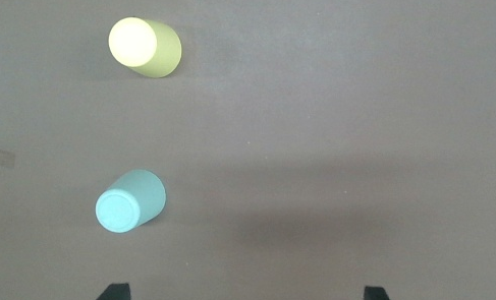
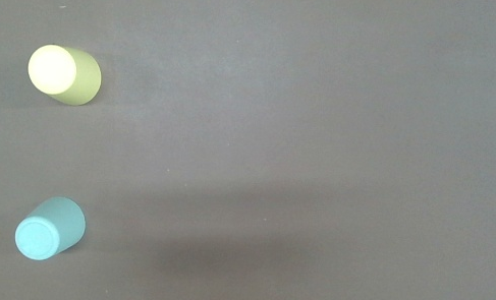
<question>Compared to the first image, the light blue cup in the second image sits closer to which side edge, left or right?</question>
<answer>left</answer>
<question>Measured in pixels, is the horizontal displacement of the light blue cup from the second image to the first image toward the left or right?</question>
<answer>right</answer>
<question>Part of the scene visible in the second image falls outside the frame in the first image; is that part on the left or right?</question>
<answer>right</answer>
